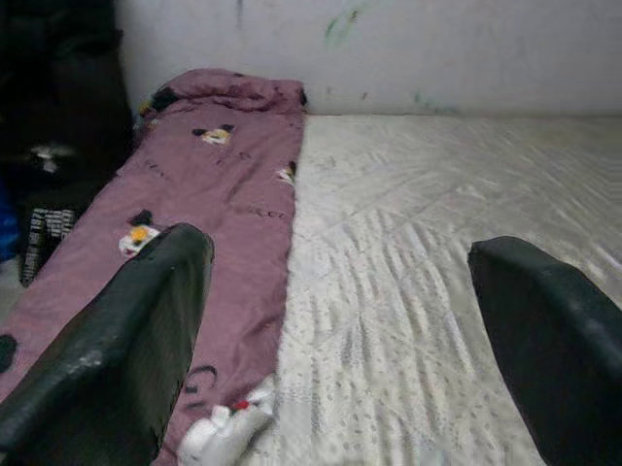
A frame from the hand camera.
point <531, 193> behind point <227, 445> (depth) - 20.2 inches
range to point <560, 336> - 2.6 inches
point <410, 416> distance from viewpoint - 18.3 inches
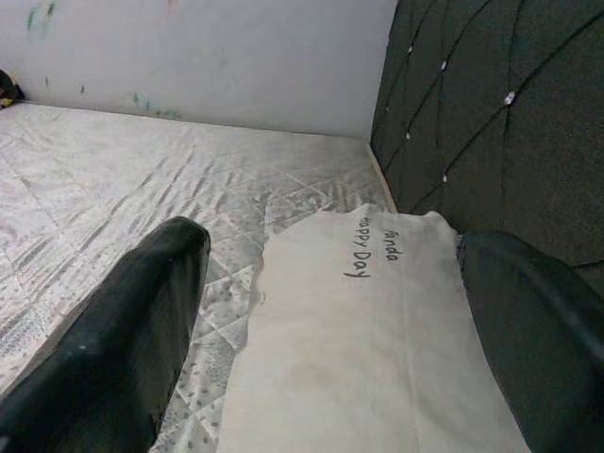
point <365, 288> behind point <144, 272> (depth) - 14.8 inches
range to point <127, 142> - 45.2 inches
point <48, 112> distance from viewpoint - 50.9 inches
